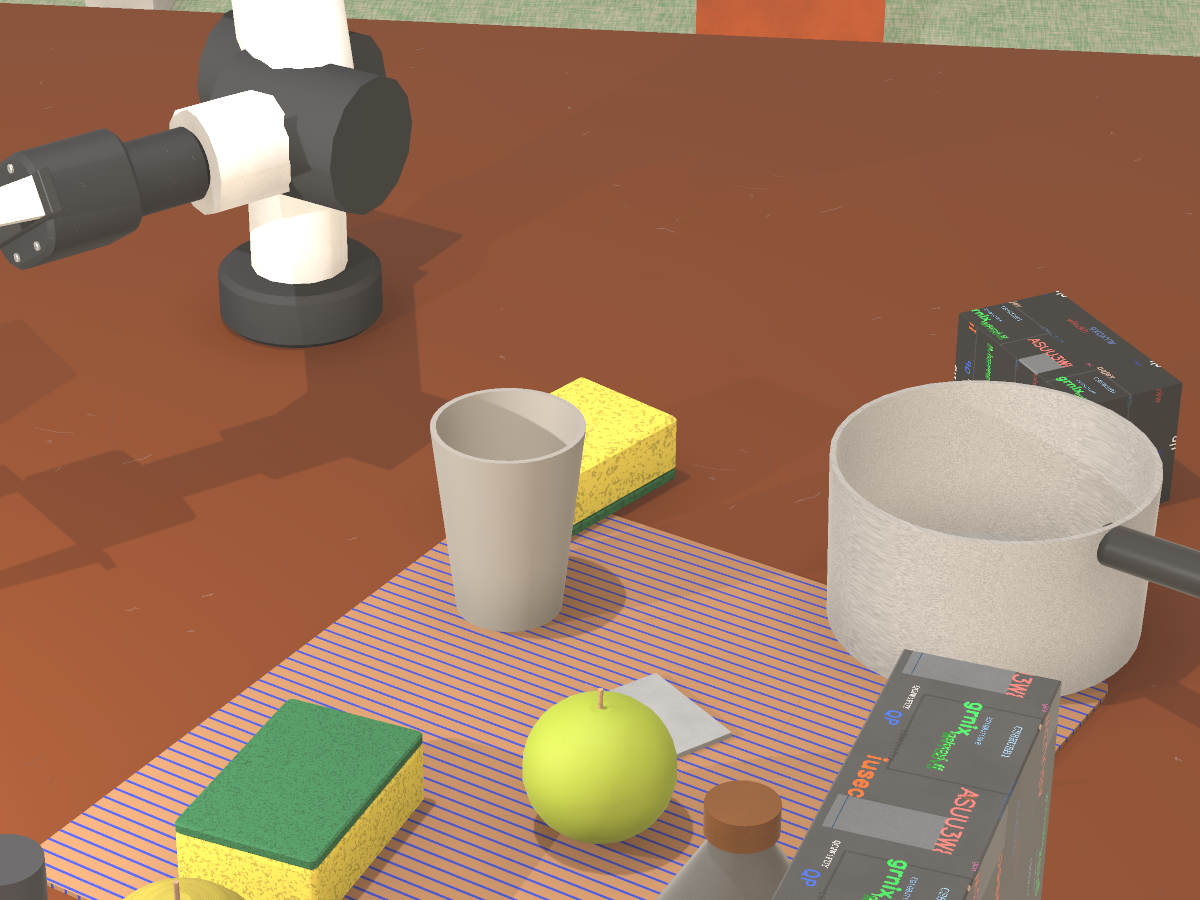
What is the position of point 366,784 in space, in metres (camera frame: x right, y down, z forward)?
(-0.108, 0.155, 1.465)

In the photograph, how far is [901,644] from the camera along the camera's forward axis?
63.02 inches

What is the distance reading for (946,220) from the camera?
210.0 centimetres

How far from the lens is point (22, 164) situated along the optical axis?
63.46 inches

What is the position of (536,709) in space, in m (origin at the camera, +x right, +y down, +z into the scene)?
(-0.032, 0.130, 1.590)

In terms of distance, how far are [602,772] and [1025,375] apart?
431mm

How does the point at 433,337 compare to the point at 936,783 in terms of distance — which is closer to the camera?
the point at 936,783

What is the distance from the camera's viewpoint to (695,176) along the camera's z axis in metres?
2.157

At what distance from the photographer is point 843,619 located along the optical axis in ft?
5.363

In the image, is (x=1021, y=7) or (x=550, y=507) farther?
(x=1021, y=7)

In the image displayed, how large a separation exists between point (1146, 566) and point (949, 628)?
0.345 ft

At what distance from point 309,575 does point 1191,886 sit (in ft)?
1.666

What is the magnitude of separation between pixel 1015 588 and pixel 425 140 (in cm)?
77.5

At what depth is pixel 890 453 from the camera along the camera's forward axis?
5.570 ft

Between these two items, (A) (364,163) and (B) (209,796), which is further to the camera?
(A) (364,163)

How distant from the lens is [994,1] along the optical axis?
4602 millimetres

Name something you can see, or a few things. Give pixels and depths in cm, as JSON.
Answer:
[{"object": "sponge", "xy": [303, 805], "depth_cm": 145.1}, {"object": "pot", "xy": [998, 492], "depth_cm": 172.5}]

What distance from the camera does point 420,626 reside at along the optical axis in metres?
1.657
